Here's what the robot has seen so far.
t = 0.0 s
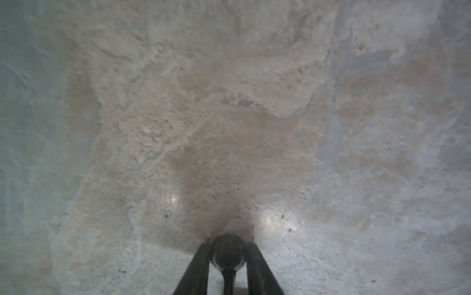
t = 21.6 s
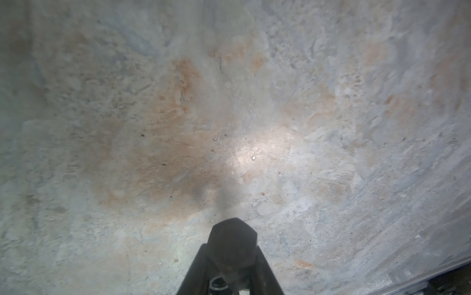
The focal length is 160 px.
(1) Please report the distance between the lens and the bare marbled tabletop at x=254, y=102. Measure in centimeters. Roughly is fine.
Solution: 8 cm
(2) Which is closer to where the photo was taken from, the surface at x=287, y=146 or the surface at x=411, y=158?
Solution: the surface at x=287, y=146
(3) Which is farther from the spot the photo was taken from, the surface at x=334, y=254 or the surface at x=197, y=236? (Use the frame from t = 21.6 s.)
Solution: the surface at x=334, y=254
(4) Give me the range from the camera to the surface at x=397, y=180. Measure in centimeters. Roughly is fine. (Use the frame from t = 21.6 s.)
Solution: 13 cm
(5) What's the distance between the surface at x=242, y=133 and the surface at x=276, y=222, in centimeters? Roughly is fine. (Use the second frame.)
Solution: 8 cm
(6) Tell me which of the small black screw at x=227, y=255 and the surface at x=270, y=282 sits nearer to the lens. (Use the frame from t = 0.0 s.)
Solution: the surface at x=270, y=282
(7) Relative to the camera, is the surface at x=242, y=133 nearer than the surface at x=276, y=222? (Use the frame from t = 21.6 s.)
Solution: yes
